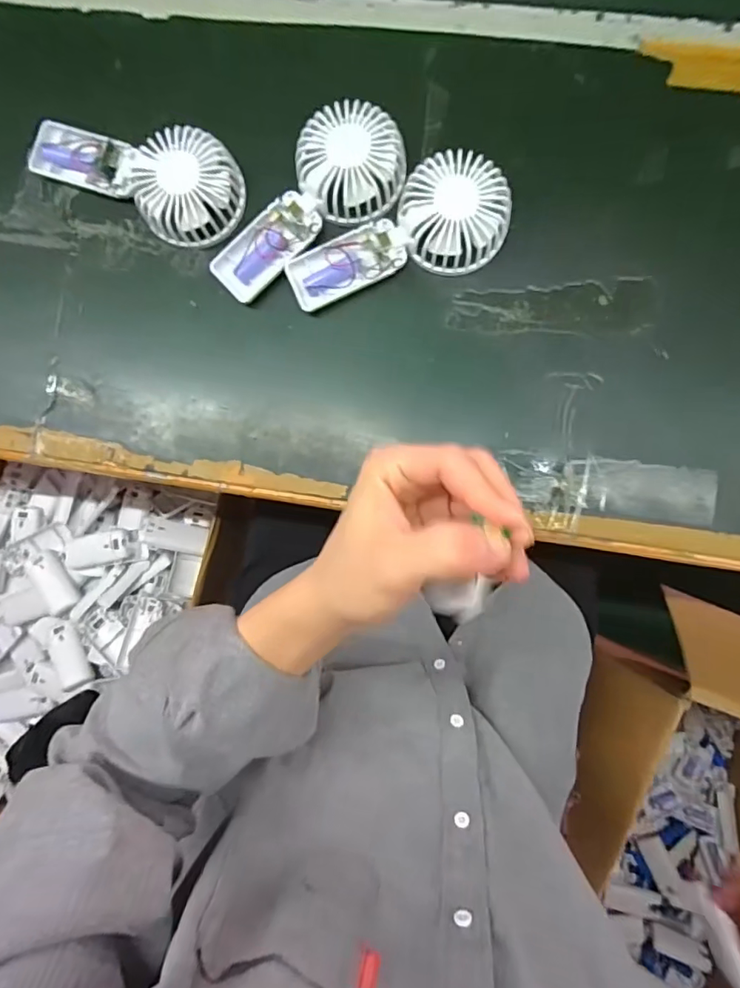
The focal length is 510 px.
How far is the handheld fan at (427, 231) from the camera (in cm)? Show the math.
Edge pixels: (307, 312), (499, 167)
Real size ≈ 19.4 cm
Size in the image = √((499 − 307)² + (312 − 167)²) = 241 px
Depth = focal length × real size / size in the image = 510 × 19.4 / 241 = 41.1 cm
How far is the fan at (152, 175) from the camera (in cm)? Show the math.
Edge pixels: (44, 120), (239, 223)
Real size ≈ 18.4 cm
Size in the image = √((239 − 44)² + (223 − 120)²) = 221 px
Depth = focal length × real size / size in the image = 510 × 18.4 / 221 = 42.5 cm
